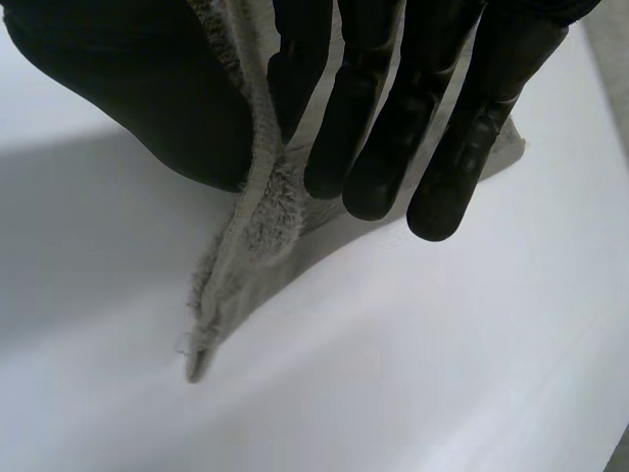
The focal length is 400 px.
front-most of the surface at (597, 18), the surface at (504, 169) = surface at (504, 169)
camera-nearest of the surface at (593, 115) and the surface at (505, 157) = surface at (505, 157)
the surface at (568, 133) camera range (cm) = 52.6
estimated 3D distance, the surface at (597, 18) to the surface at (568, 133) (cm) = 17.1
